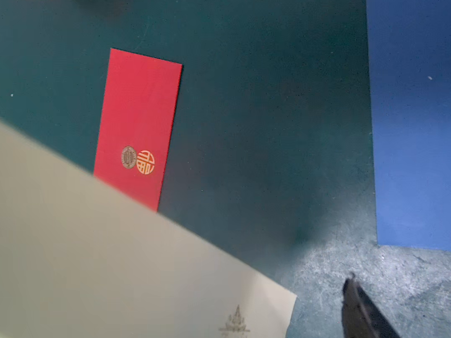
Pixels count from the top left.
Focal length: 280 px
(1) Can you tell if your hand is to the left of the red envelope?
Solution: Nope
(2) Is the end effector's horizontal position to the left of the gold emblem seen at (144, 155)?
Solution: Nope
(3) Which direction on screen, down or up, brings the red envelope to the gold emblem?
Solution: Down
